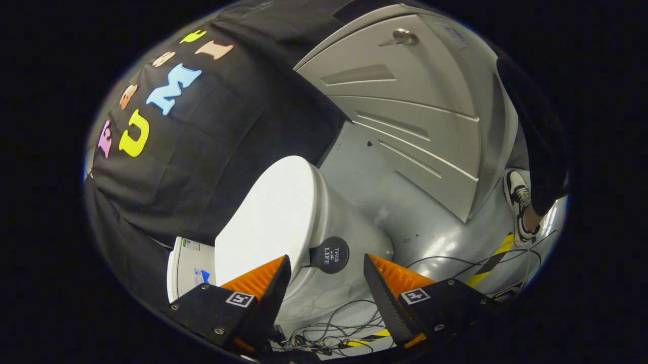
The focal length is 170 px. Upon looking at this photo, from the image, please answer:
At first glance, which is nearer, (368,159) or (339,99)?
(339,99)

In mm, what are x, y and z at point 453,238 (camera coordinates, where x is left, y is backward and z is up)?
(-386, -383, -175)

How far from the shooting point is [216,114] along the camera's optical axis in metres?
0.658

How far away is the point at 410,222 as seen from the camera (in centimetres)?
51.4

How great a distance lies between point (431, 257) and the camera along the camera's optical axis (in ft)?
1.310

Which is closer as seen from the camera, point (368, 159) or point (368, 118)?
point (368, 118)

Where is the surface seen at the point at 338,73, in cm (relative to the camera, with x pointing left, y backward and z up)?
(-1.5, -19.5, 20.5)

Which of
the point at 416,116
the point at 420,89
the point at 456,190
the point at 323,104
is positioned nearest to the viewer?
the point at 420,89

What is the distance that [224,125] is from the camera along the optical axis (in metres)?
0.711

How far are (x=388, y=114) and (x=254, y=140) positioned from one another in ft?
2.669

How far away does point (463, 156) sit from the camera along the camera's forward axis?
15.5 cm

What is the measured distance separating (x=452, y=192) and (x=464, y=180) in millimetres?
103

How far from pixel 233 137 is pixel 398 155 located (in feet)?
2.725

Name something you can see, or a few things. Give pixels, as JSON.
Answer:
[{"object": "closed toilet lid", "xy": [268, 217]}]

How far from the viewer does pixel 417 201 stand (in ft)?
1.754

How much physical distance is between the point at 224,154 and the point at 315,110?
24.86 inches

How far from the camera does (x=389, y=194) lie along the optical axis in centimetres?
62.7

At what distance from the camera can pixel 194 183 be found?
73.7cm
